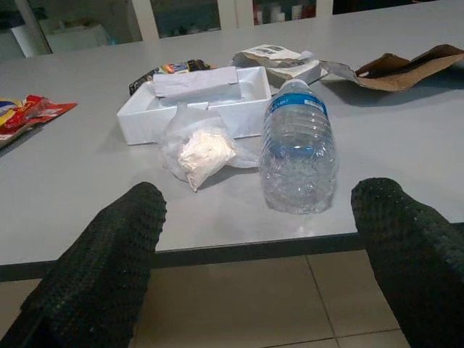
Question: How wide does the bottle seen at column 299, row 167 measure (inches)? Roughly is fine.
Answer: approx. 2in

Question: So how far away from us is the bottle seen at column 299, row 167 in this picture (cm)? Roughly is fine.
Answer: approx. 18cm

